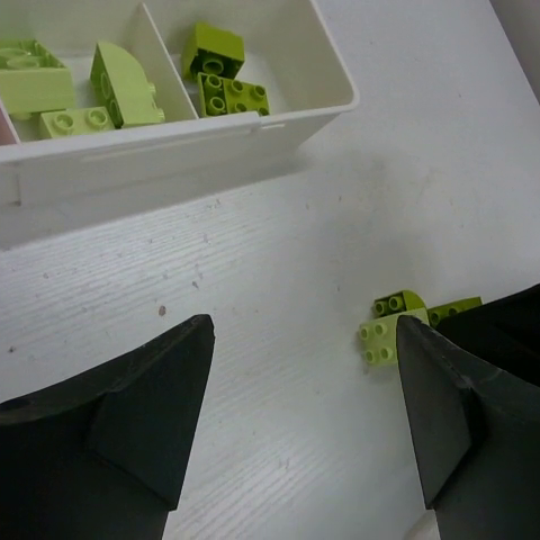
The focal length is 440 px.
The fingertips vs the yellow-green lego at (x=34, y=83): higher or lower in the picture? In the picture, the fingertips appear lower than the yellow-green lego at (x=34, y=83).
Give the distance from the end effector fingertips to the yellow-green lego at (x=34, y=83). My estimate: 17.5 cm.
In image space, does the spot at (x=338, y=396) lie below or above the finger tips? In the image, the spot at (x=338, y=396) is below the finger tips.
